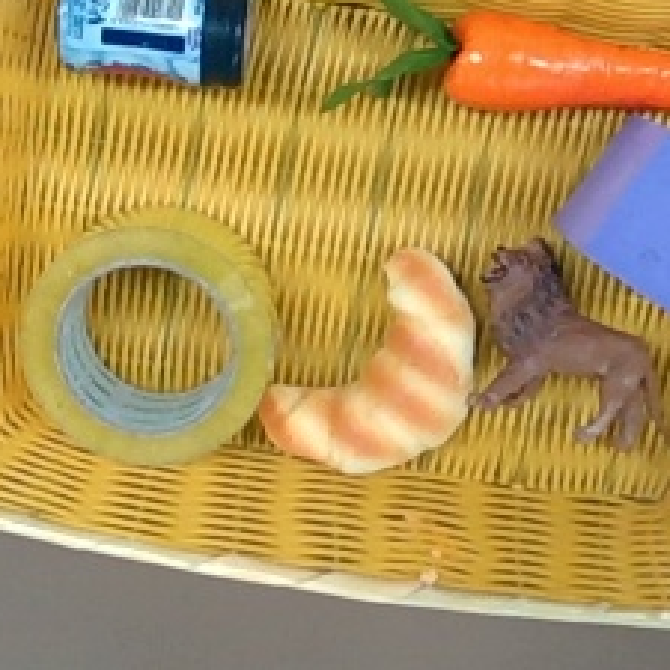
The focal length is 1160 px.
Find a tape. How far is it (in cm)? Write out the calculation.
Pixel: (138, 424)
Endpoints: (22, 336), (275, 336)
Size in pixels = 275 − 22 = 253 px
Real size ≈ 11.2 cm
Distance from the camera = focal length × real size ÷ size in pixels = 1160 × 11.2 ÷ 253 = 51.4 cm
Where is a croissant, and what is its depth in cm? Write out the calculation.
Pixel: (367, 424)
Endpoints: (314, 460), (464, 299)
Size in pixels = √((464 − 314)² + (460 − 299)²) = 220 px
Real size ≈ 10.2 cm
Distance from the camera = focal length × real size ÷ size in pixels = 1160 × 10.2 ÷ 220 = 53.8 cm
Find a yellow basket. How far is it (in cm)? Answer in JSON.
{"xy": [522, 519], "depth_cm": 55.1}
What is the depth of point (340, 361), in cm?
55.8
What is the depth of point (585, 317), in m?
0.54
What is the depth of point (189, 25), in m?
0.47
